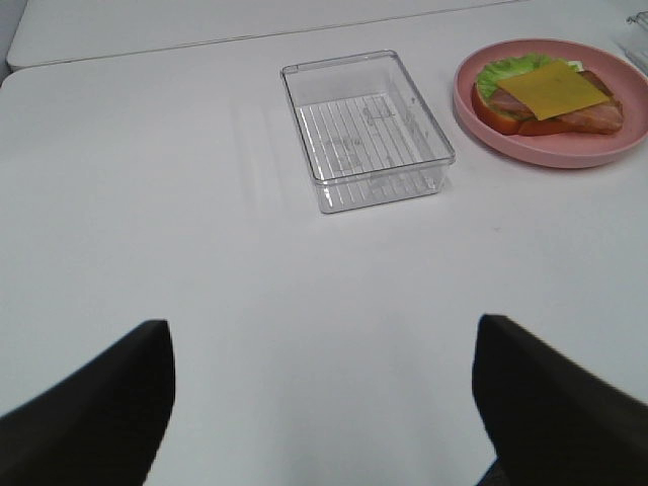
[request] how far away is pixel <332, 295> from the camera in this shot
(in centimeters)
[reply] 41.6 centimeters.
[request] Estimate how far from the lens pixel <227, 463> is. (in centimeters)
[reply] 33.2 centimeters.
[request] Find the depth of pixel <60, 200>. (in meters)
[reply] 0.494 meters.
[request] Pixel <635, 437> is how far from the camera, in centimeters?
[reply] 6.9 centimeters.
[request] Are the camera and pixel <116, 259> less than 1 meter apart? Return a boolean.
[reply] True
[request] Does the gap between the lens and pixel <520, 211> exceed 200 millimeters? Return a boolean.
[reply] True
